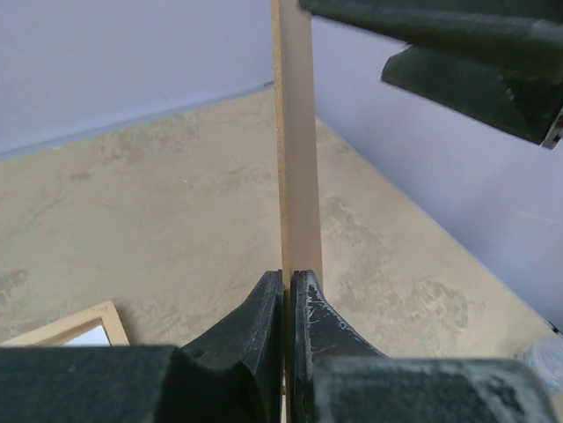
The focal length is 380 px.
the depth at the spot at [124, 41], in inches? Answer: 21.8 inches
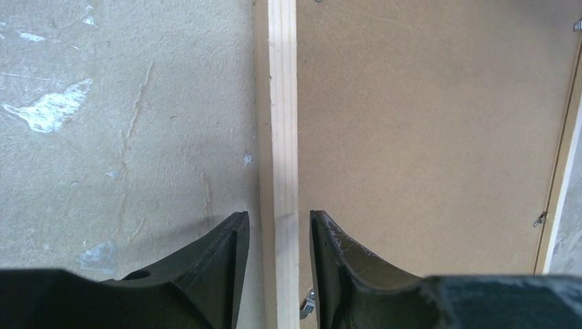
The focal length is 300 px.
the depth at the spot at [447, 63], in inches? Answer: 8.0 inches
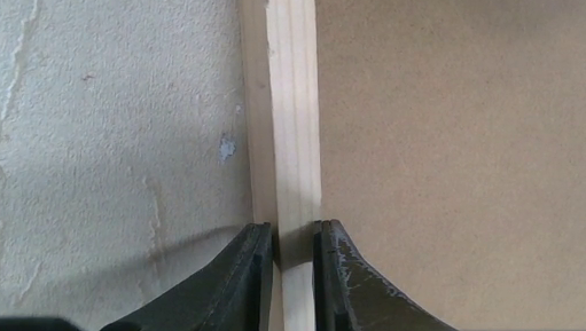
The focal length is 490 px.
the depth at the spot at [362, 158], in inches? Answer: 6.6 inches
